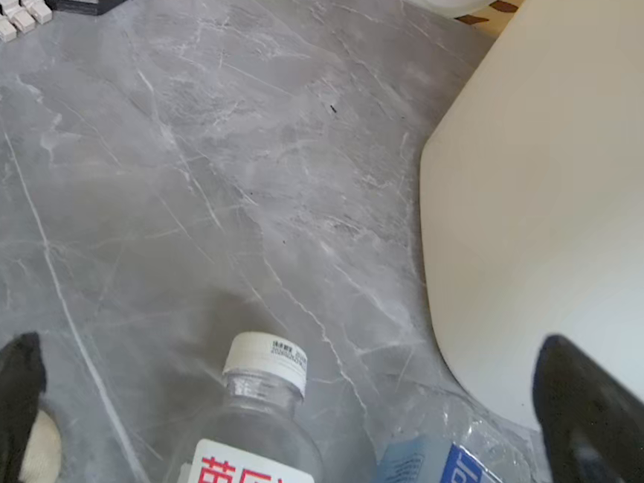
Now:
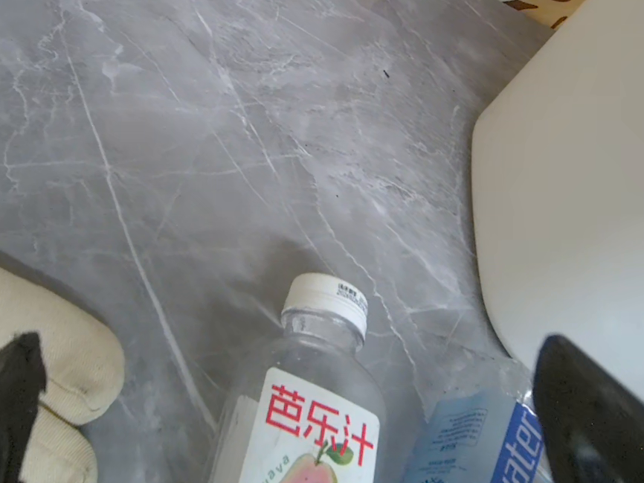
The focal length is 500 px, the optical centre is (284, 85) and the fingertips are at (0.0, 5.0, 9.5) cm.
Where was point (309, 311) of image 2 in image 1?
[246, 372]
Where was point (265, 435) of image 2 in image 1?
out of view
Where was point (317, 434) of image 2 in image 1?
out of view
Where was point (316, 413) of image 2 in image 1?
[247, 481]
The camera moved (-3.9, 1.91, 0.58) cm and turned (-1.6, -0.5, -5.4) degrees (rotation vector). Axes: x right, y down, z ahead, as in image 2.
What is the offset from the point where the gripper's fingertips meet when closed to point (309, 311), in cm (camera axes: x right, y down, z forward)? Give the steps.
Same point in image 1: (246, 372)
Lens distortion: small
Without the rotation = (246, 372) rotated by (1.6, 0.5, 5.4) degrees = (225, 349)
Shift in x = 225 - 309 = -84 px
Pixels from centre = 225 - 284 = -59 px
Depth = (focal length × move right - pixels from centre × move ahead) / shift = (500 × (-3.9) - (-59) × 0.58) / (-84) = (-1950 - (-34.22)) / (-84) = -1915.78 / (-84) = 22.8 cm
Right of the camera ≈ 1.1 cm
Down from the camera ≈ 9.7 cm
From the fingertips = (right, down, depth) - fingertips = (1.1, 9.7, 22.8) - (0.0, 5.0, 9.5) = (1.1, 4.7, 13.3) cm
Between the fingers? no
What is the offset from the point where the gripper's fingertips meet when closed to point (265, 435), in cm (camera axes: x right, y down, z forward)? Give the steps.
Same point in image 1: out of view, so can't triangulate
Estimated depth ≈ 18.7 cm
Right of the camera ≈ -0.7 cm
Down from the camera ≈ 12.3 cm
From the fingertips = (right, down, depth) - fingertips = (-0.7, 12.3, 18.7) - (0.0, 5.0, 9.5) = (-0.7, 7.3, 9.2) cm
Between the fingers? no
